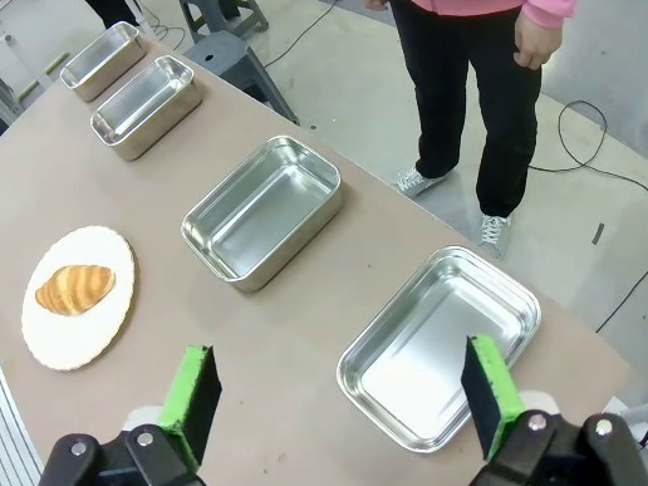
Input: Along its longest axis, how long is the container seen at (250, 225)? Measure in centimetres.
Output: 18.9
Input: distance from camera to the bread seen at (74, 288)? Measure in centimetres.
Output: 56.6
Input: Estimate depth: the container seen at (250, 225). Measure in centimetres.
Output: 57.8
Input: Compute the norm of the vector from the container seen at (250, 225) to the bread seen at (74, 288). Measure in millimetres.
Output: 266
